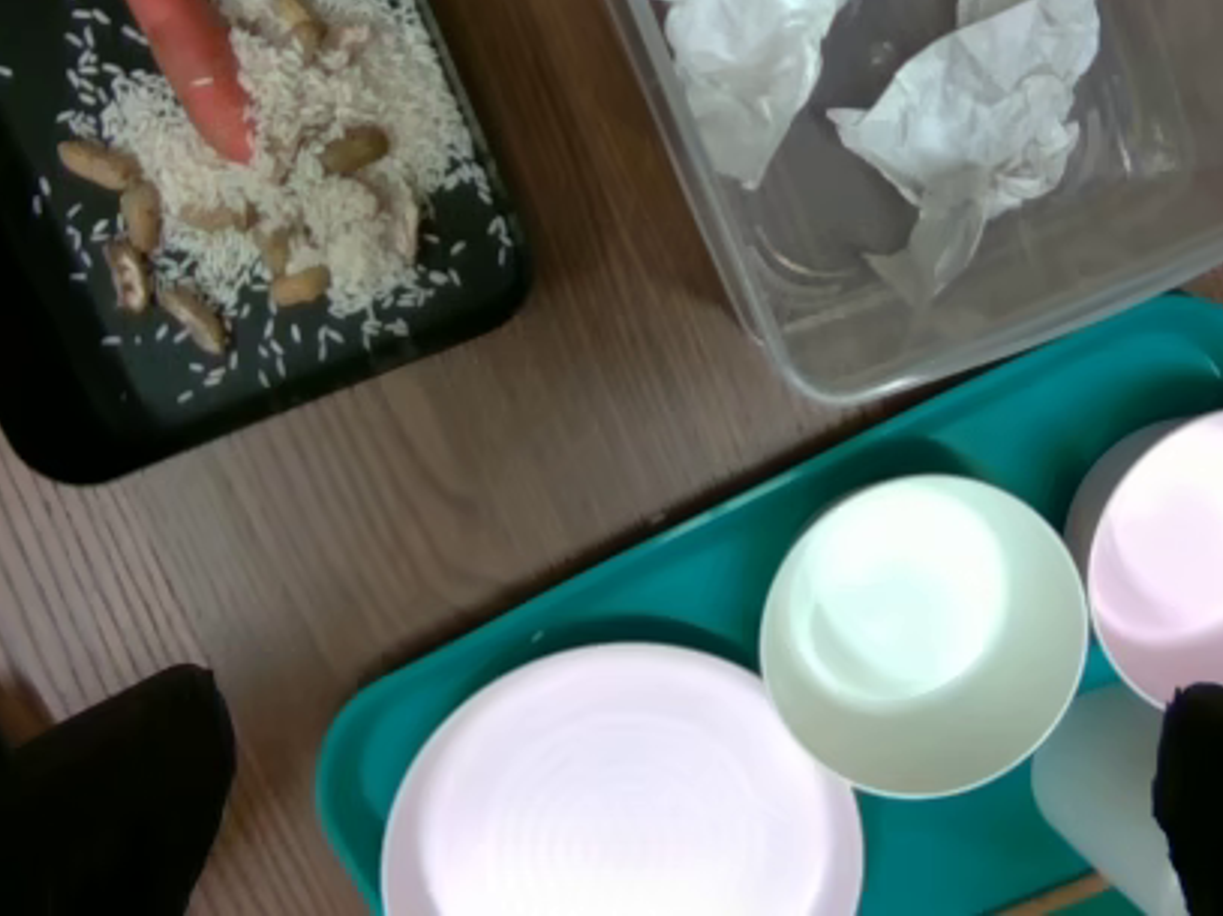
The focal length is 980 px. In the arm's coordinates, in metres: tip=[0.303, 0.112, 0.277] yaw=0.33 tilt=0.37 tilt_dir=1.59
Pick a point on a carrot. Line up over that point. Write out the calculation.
Carrot: at (175, 16)
Going straight down, the gripper lands at: (607, 384)
Gap right in the image ~ -0.144 m
Gap up in the image ~ 0.126 m
Image right, in the arm's axes = (cos(yaw), sin(yaw)) = (cos(0.33), sin(0.33)) = (0.946, 0.324)
Image up, in the arm's axes = (-sin(yaw), cos(yaw)) = (-0.324, 0.946)
Move = gap right * image right + gap up * image up = -0.144 * (0.946, 0.324) + 0.126 * (-0.324, 0.946) = (-0.177, 0.073) m
Target = tip + move = (0.303, 0.112) + (-0.177, 0.073) = (0.126, 0.185) m
Distance to move = sqrt((-0.177)**2 + 0.073**2) = 0.191 m
Lined up before moving (within 0.02 m)? 0.191 >= 0.02, so no
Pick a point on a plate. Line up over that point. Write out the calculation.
Plate: at (617, 794)
Going straight down, the gripper lands at: (607, 384)
Gap right in the image ~ 0.003 m
Gap up in the image ~ -0.166 m
Image right, in the arm's axes = (cos(yaw), sin(yaw)) = (cos(0.33), sin(0.33)) = (0.946, 0.324)
Image up, in the arm's axes = (-sin(yaw), cos(yaw)) = (-0.324, 0.946)
Move = gap right * image right + gap up * image up = 0.003 * (0.946, 0.324) + (-0.166) * (-0.324, 0.946) = (0.057, -0.156) m
Target = tip + move = (0.303, 0.112) + (0.057, -0.156) = (0.360, -0.044) m
Distance to move = sqrt(0.057**2 + (-0.156)**2) = 0.166 m
Lined up before moving (within 0.02 m)? 0.166 >= 0.02, so no
